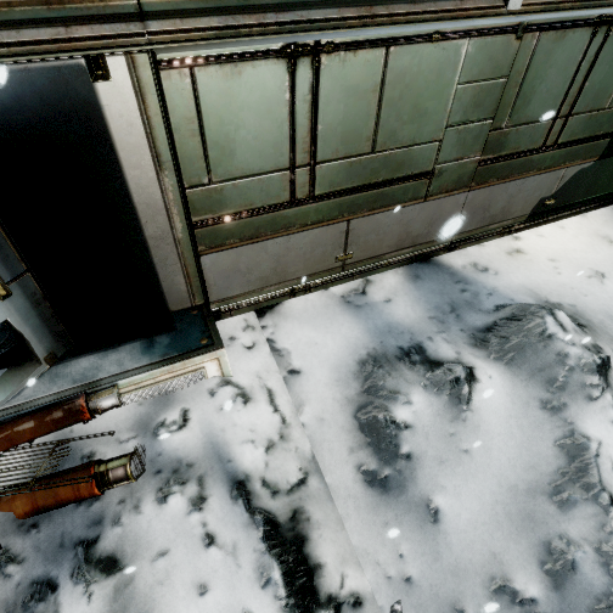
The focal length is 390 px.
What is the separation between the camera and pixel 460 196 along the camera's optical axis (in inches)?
206

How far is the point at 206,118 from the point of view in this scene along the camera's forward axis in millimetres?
3248

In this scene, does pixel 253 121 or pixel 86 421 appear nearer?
pixel 253 121

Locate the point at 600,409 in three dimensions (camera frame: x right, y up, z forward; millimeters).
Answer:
(2904, -1017, 3930)

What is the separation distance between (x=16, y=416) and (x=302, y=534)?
9.58 feet

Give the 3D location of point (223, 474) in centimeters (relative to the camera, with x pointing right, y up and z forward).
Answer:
(-76, -152, 351)

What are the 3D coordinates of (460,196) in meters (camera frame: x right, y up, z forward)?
(2.04, 1.47, 5.22)

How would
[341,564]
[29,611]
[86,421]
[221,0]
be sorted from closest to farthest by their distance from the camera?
1. [29,611]
2. [221,0]
3. [341,564]
4. [86,421]

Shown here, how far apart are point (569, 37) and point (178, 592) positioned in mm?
6390

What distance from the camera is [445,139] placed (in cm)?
447

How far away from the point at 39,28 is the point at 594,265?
7.12 metres

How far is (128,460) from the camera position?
337 cm

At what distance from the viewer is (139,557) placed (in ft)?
9.67

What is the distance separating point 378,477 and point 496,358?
184 cm

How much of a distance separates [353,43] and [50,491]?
4586mm

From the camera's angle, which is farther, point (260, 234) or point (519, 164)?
point (519, 164)

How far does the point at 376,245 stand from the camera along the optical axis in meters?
5.18

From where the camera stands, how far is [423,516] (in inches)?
144

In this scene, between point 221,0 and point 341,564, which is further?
point 341,564

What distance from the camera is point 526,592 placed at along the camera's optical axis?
3.26 metres

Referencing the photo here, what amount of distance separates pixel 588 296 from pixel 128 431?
600 centimetres

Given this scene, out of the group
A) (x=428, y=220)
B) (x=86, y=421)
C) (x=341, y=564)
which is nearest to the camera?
(x=341, y=564)

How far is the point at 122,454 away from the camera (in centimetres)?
366
